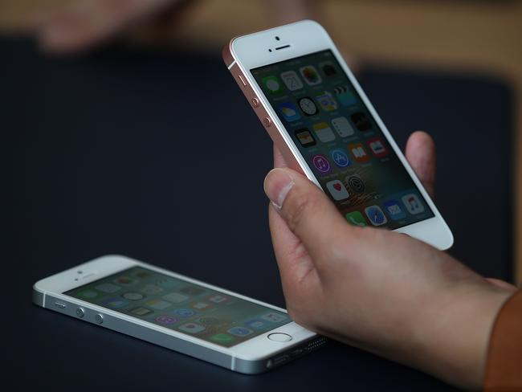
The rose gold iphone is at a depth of 0.667 m.
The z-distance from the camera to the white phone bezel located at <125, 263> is 0.666 m.
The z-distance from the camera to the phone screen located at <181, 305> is 0.623 m.
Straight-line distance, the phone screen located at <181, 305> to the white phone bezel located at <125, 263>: 0.055 m.
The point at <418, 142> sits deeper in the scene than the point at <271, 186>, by 0.095 m.
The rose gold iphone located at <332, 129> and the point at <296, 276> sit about 0.095 m from each other.
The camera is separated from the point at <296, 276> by 0.601 m.
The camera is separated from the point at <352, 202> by 0.641 m.
